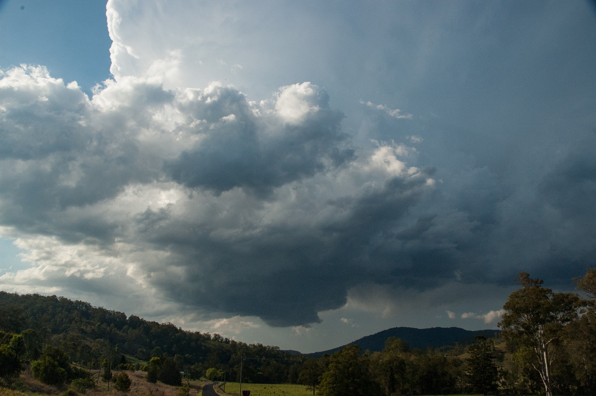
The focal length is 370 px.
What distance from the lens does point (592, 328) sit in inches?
1929

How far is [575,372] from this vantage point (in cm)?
7112

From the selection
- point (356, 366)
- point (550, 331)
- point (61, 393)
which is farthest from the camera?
point (356, 366)

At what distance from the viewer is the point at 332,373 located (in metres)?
65.4

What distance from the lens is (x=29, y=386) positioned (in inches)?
2144

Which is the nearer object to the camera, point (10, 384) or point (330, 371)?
point (10, 384)

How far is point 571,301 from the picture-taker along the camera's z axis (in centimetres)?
4628

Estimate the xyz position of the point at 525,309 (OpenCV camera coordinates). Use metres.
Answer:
(29.34, 14.37, 47.09)

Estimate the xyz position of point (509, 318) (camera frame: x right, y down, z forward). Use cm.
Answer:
(2822, 1615, 4881)

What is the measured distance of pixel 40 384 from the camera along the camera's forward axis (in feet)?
194

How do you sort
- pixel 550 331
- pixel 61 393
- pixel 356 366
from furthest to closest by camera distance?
pixel 356 366 > pixel 61 393 > pixel 550 331

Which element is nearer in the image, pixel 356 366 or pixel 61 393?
pixel 61 393

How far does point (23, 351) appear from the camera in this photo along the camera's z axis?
78.8 m

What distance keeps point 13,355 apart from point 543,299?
75.0m

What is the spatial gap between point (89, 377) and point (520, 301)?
82295mm

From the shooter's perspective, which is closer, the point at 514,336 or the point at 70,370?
the point at 514,336

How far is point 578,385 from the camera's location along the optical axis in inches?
3022

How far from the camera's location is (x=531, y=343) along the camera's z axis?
163 ft

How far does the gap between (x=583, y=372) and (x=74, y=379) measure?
316ft

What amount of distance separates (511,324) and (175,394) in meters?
67.6

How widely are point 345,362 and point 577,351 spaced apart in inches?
1377

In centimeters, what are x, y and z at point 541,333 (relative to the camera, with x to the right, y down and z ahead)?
(3095, 1720, 4644)

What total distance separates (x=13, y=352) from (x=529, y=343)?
7619 cm
